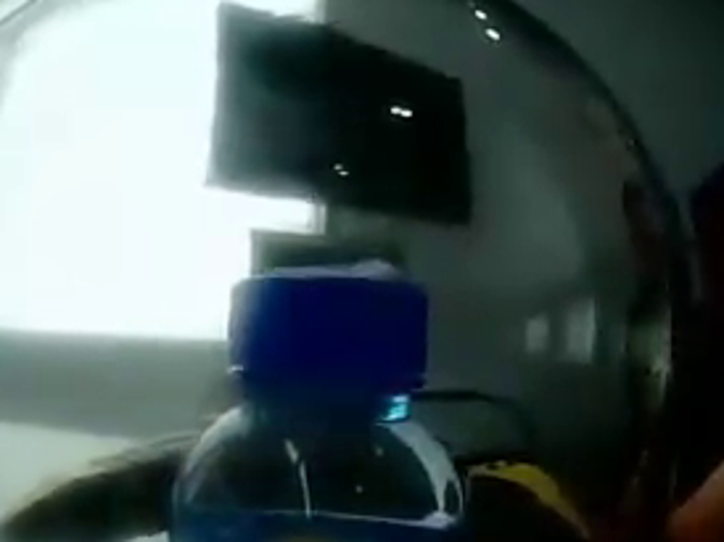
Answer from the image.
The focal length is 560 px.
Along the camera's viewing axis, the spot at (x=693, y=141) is 136.9cm out.
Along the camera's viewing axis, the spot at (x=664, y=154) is 136.6cm out.
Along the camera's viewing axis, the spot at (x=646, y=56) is 141.8cm out.
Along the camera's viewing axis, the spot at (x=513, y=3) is 146.1cm out.
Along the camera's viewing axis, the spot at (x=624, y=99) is 140.0cm out.
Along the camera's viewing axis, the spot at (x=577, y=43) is 143.4cm out.
